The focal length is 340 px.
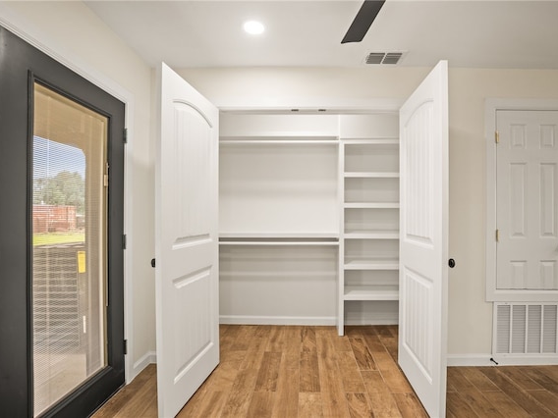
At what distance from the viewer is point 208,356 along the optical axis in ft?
8.66

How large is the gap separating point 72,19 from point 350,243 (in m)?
3.19

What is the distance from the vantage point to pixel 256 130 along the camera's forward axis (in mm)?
3889

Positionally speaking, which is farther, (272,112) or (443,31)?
(272,112)

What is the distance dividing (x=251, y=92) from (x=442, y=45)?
1.57m

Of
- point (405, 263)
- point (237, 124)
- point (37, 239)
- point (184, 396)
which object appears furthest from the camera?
point (237, 124)

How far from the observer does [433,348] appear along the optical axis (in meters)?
2.04

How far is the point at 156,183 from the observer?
2006 mm

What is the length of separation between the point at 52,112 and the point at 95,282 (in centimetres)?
108

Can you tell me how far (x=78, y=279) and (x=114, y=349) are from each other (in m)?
0.67

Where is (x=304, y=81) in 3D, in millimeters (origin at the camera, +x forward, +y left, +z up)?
(2964, -223, 1120)

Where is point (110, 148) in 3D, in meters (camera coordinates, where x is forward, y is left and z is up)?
(2.39, 1.17, 0.42)

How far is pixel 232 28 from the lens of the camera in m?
2.35

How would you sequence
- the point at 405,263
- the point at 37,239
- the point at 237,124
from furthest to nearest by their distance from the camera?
the point at 237,124
the point at 405,263
the point at 37,239

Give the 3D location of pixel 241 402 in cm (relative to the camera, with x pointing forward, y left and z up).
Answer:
(228, 25, -130)

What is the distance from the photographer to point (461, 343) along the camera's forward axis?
2860 mm

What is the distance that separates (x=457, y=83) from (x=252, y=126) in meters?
2.12

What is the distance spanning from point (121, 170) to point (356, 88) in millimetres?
2034

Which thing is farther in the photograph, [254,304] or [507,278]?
[254,304]

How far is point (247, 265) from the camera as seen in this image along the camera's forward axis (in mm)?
4043

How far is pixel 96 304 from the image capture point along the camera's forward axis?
2281 mm

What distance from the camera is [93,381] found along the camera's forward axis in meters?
2.21
